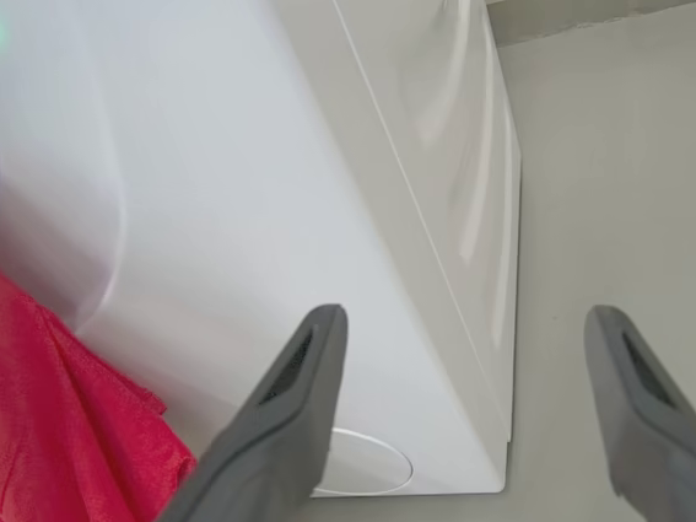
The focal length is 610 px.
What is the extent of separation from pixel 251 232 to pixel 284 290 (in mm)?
38

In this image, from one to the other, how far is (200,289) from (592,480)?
1.039 feet

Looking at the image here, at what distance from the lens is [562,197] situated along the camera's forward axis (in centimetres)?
67.1

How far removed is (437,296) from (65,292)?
209 mm

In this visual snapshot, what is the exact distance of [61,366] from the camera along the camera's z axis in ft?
1.12

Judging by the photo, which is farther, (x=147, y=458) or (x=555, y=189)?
(x=555, y=189)

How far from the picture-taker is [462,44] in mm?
485

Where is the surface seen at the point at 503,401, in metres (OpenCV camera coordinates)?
(0.119, 0.109, 0.454)

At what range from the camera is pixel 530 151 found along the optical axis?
75.7 cm

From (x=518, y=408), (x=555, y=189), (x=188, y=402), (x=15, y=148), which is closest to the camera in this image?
(x=15, y=148)

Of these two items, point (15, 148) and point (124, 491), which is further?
point (124, 491)

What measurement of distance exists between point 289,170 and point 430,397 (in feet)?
0.55

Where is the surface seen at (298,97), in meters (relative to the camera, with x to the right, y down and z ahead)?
(-0.018, -0.059, 0.228)

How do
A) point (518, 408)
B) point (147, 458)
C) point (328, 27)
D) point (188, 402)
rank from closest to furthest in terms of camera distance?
1. point (328, 27)
2. point (147, 458)
3. point (188, 402)
4. point (518, 408)

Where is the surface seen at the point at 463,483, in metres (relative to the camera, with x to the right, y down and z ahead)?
(0.082, 0.161, 0.427)

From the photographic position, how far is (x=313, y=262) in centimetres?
28.8

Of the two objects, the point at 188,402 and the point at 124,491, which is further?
the point at 188,402

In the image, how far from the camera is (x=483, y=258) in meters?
0.45

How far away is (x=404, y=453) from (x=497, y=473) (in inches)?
2.80

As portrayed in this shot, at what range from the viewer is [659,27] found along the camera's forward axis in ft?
2.84

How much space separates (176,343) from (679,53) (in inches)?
31.00

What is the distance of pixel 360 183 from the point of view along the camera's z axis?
25.7 centimetres

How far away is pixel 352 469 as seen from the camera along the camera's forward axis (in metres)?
0.44
